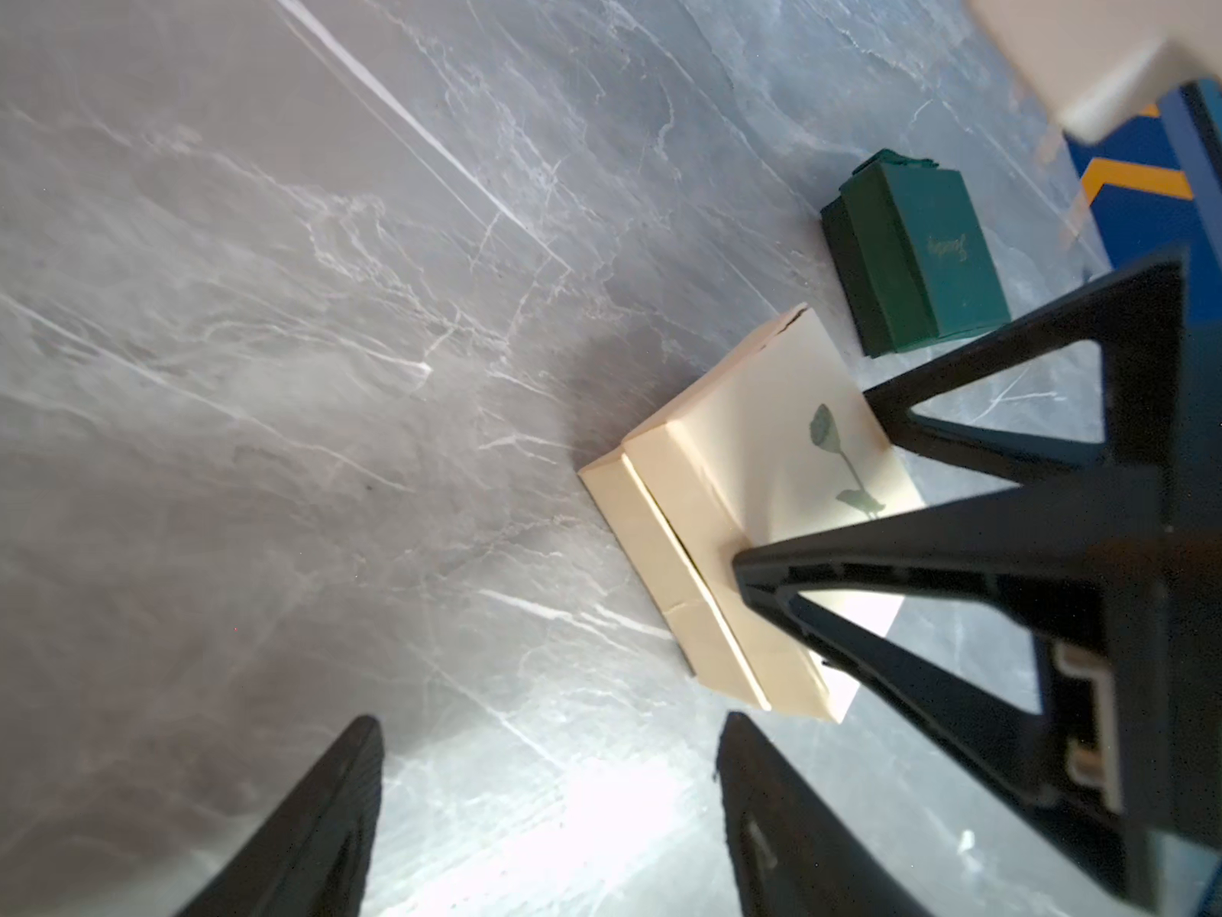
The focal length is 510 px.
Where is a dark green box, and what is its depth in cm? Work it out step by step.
Pixel: (907, 246)
Endpoints: (876, 154), (940, 340)
Size in pixels = √((940 − 876)² + (340 − 154)²) = 197 px
Actual size ≈ 8.9 cm
Distance from the camera = focal length × actual size / size in pixels = 510 × 8.9 / 197 = 23.0 cm
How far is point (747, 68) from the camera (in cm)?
27.6
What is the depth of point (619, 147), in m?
0.220
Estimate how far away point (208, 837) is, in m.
0.116
